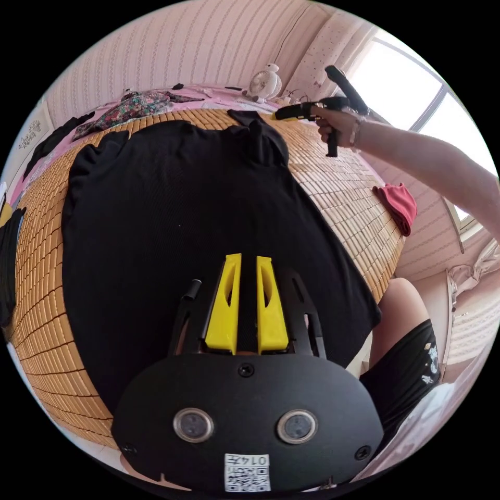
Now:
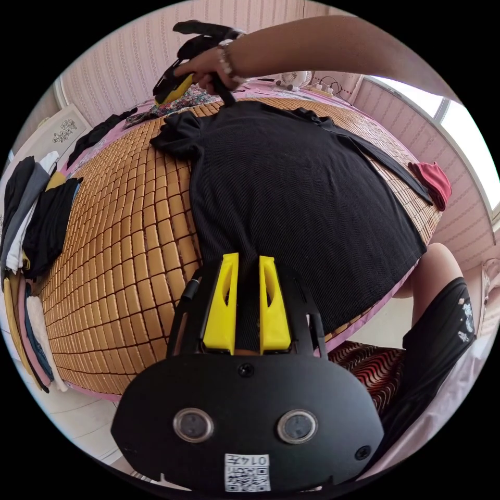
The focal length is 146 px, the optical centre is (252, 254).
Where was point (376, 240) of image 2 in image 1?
[326, 314]
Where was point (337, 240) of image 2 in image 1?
hidden
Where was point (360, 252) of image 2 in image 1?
hidden
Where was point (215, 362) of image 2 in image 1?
on the gripper
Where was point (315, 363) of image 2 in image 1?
on the gripper
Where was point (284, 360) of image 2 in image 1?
on the gripper
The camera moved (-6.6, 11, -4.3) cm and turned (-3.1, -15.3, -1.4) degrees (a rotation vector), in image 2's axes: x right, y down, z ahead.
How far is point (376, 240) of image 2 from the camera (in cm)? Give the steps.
In image 1: (326, 314)
Lens distortion: too large to triangulate
Depth ≈ 20.8 cm
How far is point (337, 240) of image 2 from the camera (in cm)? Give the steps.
In image 1: hidden, so can't triangulate
Depth ≈ 20.5 cm
